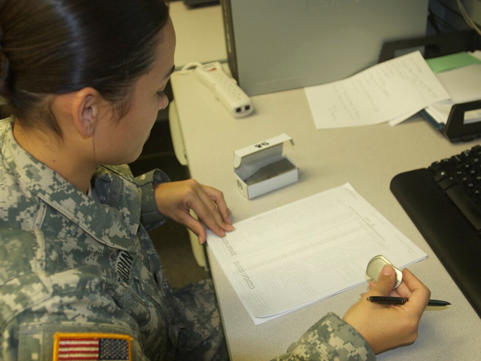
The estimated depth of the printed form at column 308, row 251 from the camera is 89.8 centimetres.
